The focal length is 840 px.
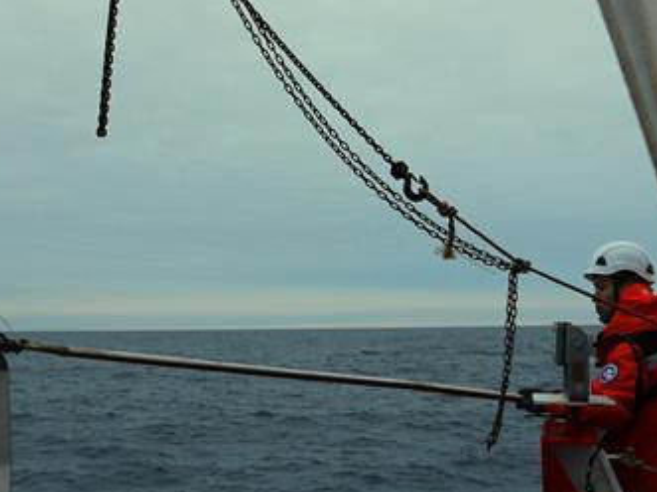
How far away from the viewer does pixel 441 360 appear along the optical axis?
2643 inches

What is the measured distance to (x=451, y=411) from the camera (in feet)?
108

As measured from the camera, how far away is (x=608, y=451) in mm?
4969

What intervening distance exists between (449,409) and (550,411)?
99.3 ft

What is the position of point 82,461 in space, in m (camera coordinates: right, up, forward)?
(-5.89, -5.13, 20.37)

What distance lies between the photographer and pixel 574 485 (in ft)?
15.2

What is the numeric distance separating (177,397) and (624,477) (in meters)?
36.9

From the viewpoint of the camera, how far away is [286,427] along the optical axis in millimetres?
28118

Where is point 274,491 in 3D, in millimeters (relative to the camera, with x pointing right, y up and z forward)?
(-1036, -4713, 16497)

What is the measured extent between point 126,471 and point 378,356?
2347 inches

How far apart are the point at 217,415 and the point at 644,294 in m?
28.2

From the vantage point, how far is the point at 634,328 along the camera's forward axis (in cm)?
491

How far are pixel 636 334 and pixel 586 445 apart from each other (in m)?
0.75

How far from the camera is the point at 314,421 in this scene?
3010 cm

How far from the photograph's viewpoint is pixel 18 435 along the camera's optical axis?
85.6ft

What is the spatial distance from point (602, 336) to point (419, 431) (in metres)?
22.0

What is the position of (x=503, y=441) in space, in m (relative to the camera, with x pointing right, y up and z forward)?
(4.83, -5.37, 23.59)

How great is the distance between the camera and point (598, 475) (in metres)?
4.59
